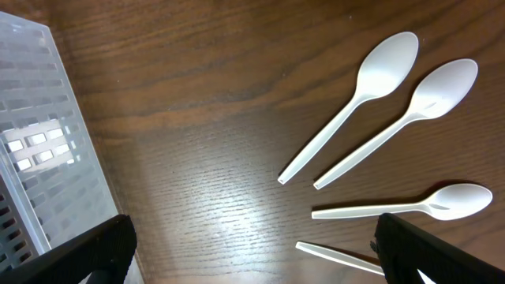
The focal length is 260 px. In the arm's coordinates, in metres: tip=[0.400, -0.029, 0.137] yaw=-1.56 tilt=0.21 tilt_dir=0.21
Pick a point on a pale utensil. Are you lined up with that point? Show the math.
Pale utensil: at (458, 200)
Spot straight below the gripper: (257, 142)
Error right in the picture: about 0.188 m
Error up in the picture: about -0.051 m
Picture right, in the arm's axes = (cos(yaw), sin(yaw)) = (cos(-1.56), sin(-1.56)) = (0.011, -1.000)
Picture up, in the arm's axes = (-sin(yaw), cos(yaw)) = (1.000, 0.011)
Move = error right * picture right + error up * picture up = 0.188 * (0.011, -1.000) + (-0.051) * (1.000, 0.011) = (-0.049, -0.189) m
Target = tip + move = (0.400, -0.029) + (-0.049, -0.189) = (0.351, -0.218) m
Distance to move = sqrt((-0.049)^2 + (-0.189)^2) = 0.195 m
Lined up (within 0.02 m)? 0.195 >= 0.02, so no
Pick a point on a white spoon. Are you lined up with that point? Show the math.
White spoon: at (387, 65)
Spot straight below the gripper: (257, 142)
Error right in the picture: about 0.106 m
Error up in the picture: about 0.070 m
Picture right, in the arm's axes = (cos(yaw), sin(yaw)) = (cos(-1.56), sin(-1.56)) = (0.011, -1.000)
Picture up, in the arm's axes = (-sin(yaw), cos(yaw)) = (1.000, 0.011)
Move = error right * picture right + error up * picture up = 0.106 * (0.011, -1.000) + 0.070 * (1.000, 0.011) = (0.071, -0.105) m
Target = tip + move = (0.400, -0.029) + (0.071, -0.105) = (0.471, -0.134) m
Distance to move = sqrt(0.071^2 + (-0.105)^2) = 0.127 m
Lined up (within 0.02 m)? 0.127 >= 0.02, so no
